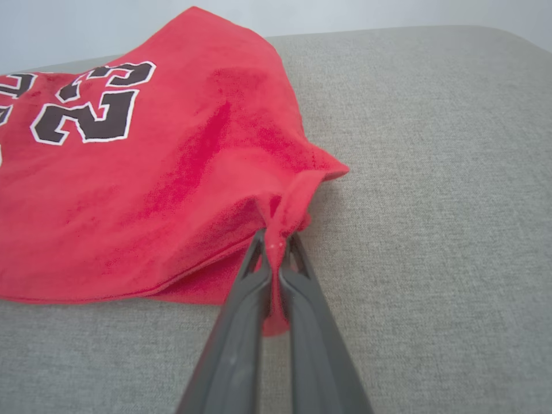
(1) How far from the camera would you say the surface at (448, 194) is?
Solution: 15.9 centimetres
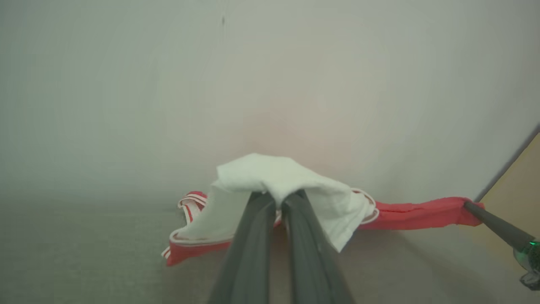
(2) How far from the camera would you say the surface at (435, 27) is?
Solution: 43.7 centimetres
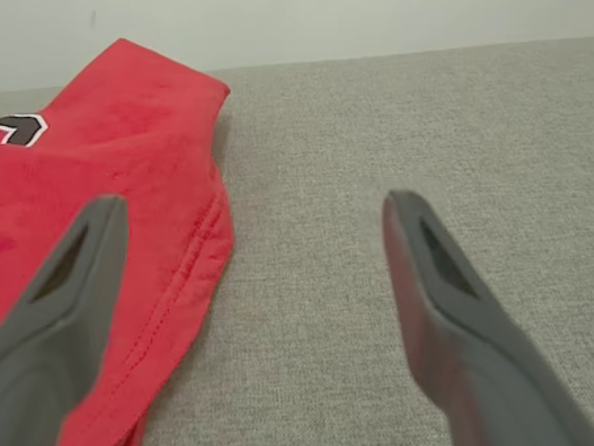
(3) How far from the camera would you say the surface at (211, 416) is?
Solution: 21.1 centimetres
